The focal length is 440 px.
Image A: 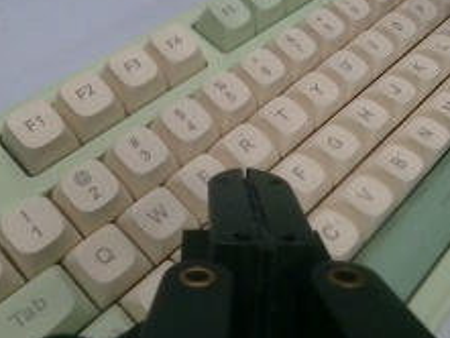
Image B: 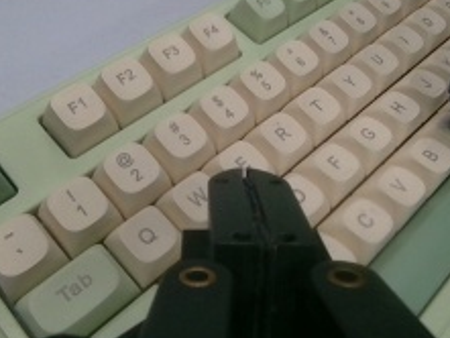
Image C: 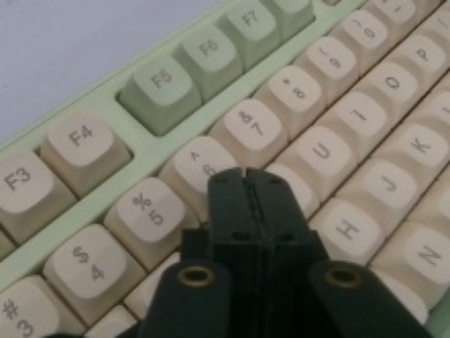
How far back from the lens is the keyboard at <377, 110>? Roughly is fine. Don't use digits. Fourteen centimetres
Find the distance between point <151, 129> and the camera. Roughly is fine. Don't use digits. Thirteen centimetres
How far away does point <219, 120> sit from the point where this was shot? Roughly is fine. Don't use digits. Twelve centimetres
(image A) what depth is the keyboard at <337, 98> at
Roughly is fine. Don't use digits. Sixteen centimetres
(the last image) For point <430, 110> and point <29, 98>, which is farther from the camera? Point <29, 98>
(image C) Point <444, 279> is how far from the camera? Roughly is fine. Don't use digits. Eleven centimetres
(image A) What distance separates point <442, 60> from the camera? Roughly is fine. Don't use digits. Eighteen centimetres
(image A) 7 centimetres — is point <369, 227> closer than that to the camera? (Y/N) N
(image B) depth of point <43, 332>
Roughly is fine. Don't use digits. Ten centimetres
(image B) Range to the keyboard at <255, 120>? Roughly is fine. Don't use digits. Fifteen centimetres
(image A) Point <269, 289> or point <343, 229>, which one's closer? Point <269, 289>
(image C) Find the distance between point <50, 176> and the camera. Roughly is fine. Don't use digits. Eleven centimetres
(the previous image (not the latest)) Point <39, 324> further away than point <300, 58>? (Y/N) N
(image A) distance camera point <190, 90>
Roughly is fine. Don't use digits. Sixteen centimetres
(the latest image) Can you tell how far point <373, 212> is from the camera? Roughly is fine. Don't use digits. Twelve centimetres
